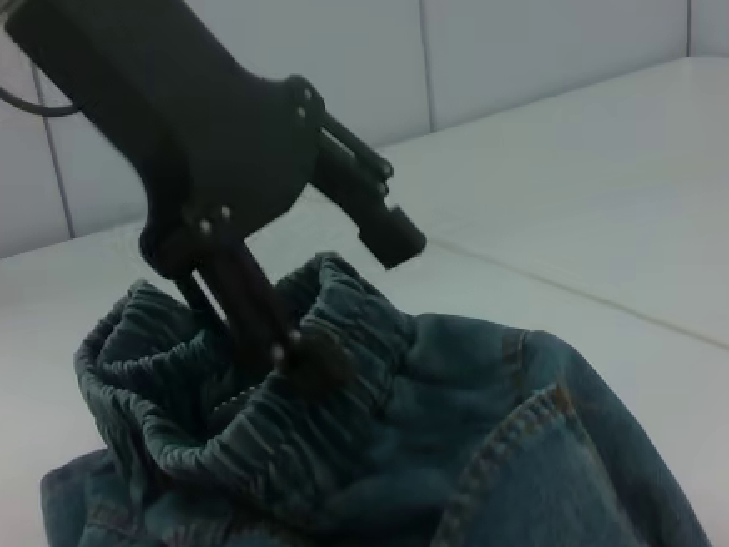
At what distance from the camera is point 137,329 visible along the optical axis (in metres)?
0.434

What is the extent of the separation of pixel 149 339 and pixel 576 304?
11.53 inches

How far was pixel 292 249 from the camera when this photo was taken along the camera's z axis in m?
0.770

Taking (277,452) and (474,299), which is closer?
(277,452)

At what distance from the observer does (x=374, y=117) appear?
39.23 inches

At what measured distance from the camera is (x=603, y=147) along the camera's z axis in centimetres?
92.4

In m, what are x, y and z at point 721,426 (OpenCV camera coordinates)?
(0.167, 0.071, 0.488)

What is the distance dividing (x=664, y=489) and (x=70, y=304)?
0.485 meters

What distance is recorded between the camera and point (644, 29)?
3.815 feet

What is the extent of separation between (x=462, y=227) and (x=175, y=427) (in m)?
0.424

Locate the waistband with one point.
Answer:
(332, 314)

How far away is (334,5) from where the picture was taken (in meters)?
0.934

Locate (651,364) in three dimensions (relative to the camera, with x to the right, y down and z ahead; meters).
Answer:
(0.152, 0.048, 0.548)

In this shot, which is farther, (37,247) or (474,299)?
(37,247)

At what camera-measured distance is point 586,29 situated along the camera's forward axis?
1.115m

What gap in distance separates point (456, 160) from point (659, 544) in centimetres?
63.1

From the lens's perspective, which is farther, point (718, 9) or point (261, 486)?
point (718, 9)

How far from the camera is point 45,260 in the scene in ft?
2.651
